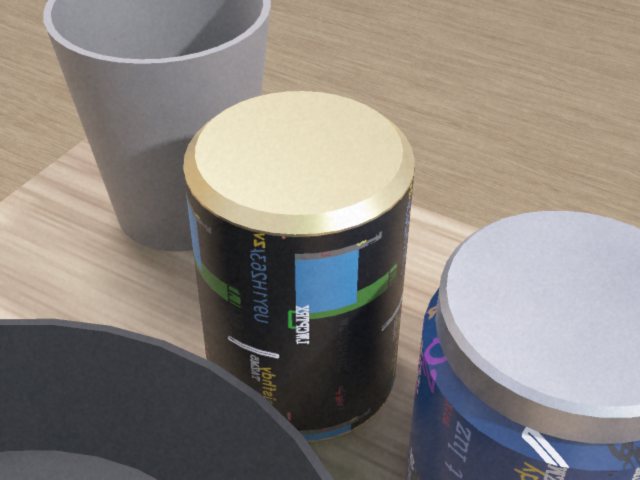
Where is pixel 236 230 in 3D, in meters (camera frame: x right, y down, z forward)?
(-0.025, -0.003, 0.269)

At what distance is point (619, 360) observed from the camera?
0.24 m

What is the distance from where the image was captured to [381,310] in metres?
0.30

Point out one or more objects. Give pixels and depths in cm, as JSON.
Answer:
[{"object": "can", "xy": [302, 252], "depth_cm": 26.8}]

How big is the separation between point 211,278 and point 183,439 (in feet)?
0.20

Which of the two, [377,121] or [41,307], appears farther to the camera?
[41,307]

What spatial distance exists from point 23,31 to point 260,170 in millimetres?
1713

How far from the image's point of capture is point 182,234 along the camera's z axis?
40.5cm

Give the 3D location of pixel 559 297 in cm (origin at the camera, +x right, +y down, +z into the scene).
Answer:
(6.8, 1.6, 25.6)

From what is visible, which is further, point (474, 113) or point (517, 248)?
point (474, 113)

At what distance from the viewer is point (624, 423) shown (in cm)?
22.9

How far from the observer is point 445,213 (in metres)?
1.42

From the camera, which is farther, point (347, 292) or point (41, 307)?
point (41, 307)

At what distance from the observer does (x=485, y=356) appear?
0.24 m

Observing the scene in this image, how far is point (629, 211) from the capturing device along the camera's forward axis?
142.4 centimetres

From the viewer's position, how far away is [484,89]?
1685 millimetres

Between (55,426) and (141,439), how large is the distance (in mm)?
33

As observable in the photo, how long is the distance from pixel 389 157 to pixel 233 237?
56 millimetres
